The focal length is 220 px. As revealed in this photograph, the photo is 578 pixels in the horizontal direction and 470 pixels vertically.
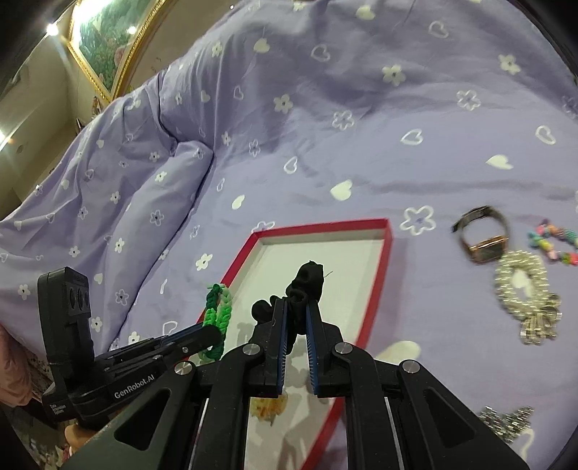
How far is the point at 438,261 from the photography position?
18.1cm

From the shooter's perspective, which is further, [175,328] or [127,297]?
[127,297]

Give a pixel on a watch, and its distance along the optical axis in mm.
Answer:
(482, 238), 158 mm

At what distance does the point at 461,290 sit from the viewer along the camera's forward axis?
0.149 meters

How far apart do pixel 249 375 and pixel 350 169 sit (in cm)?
33.3

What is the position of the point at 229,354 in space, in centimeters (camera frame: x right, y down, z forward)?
(-2.5, 4.1, 7.7)

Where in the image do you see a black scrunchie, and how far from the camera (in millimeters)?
(305, 284), 126 millimeters

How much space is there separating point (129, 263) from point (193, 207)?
10.18 inches

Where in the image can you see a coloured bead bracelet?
(552, 242)

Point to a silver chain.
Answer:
[506,421]

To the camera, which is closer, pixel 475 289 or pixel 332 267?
pixel 475 289

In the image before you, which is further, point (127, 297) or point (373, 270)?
point (127, 297)

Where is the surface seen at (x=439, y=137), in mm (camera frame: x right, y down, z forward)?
(212, -161, 244)

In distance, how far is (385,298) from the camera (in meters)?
0.191

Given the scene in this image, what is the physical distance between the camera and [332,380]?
0.225 feet

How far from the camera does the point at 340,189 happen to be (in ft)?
1.095

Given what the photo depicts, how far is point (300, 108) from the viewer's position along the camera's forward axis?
1.303 feet

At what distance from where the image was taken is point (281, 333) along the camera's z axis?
0.095m

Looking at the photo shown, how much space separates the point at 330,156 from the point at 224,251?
0.255 m

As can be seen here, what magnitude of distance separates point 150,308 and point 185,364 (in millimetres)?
462

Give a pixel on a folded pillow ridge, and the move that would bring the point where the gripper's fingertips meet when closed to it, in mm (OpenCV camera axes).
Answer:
[144,202], offset (-440, -172, 409)

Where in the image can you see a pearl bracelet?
(521,285)

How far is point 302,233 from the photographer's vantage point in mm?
299
